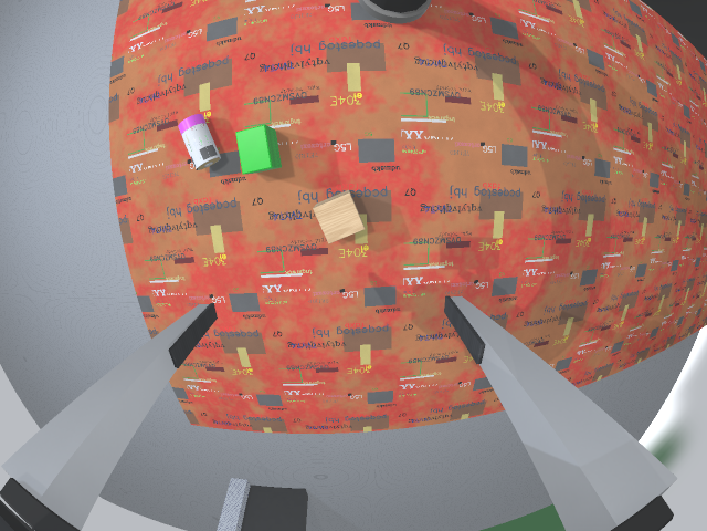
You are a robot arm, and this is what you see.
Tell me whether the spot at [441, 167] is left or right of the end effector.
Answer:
right
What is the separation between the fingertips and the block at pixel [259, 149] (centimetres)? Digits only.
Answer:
22
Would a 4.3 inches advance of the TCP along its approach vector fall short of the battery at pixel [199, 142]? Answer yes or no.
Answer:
yes
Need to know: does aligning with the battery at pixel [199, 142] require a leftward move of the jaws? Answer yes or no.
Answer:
yes
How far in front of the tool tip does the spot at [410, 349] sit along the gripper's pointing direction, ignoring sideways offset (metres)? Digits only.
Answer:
0.25
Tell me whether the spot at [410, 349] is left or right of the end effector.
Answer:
right
